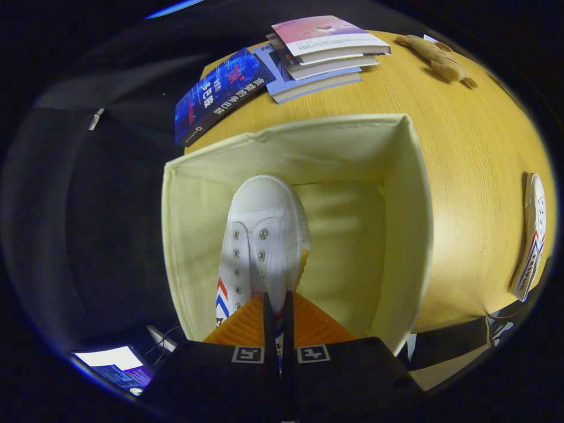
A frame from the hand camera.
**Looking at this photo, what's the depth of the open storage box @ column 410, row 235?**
11.4 cm.

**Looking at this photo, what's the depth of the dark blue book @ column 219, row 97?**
28.7 cm.

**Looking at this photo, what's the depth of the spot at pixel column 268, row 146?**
13.1 cm.

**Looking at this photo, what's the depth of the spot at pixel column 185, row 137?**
35.5 cm.

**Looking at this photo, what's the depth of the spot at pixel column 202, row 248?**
19.4 cm.

